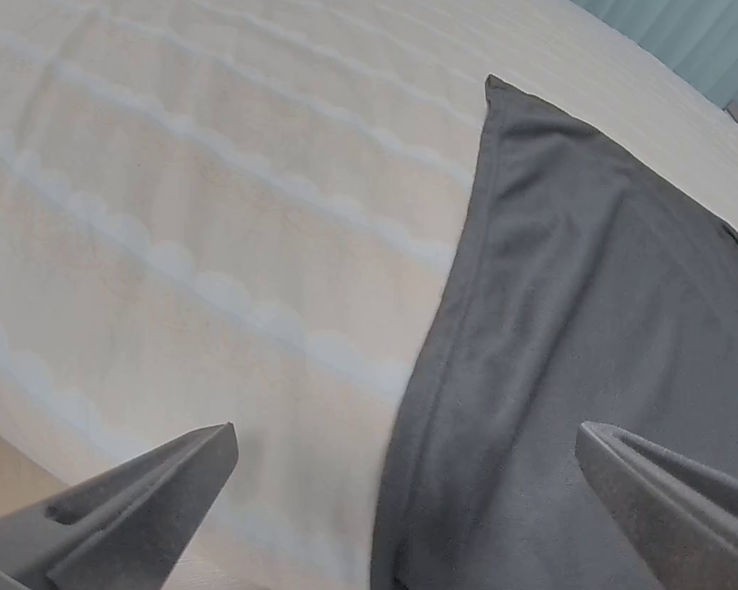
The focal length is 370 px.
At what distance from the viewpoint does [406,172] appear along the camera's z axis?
22.7 centimetres

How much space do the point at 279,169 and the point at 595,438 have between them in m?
0.194

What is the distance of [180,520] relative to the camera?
0.242ft

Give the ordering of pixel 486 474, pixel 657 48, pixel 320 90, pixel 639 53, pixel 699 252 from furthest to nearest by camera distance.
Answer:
pixel 657 48 → pixel 639 53 → pixel 699 252 → pixel 320 90 → pixel 486 474

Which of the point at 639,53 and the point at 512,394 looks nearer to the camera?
the point at 512,394

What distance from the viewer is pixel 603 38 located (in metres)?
0.678

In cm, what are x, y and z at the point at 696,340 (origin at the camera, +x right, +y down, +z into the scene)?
(25.4, 4.4, 22.6)

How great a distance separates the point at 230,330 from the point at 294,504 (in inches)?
2.91

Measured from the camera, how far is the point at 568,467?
15.7 centimetres

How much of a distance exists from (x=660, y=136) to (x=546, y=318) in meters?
0.482

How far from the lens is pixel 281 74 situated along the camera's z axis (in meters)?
0.241

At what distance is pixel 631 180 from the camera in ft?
1.005

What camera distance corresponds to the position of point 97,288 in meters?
0.144

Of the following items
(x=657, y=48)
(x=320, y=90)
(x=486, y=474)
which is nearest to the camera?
(x=486, y=474)

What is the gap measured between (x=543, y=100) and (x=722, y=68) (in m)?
1.609

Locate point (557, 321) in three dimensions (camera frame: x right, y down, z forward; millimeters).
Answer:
(106, 16, 194)

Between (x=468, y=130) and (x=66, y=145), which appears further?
(x=468, y=130)

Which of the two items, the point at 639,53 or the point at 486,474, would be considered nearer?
the point at 486,474

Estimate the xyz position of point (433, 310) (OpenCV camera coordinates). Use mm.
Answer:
(32, 8, 185)

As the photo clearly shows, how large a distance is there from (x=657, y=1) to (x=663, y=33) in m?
0.139

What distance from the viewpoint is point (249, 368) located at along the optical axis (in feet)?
0.490

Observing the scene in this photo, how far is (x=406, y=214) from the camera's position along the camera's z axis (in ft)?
0.689

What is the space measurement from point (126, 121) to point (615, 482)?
0.891 ft
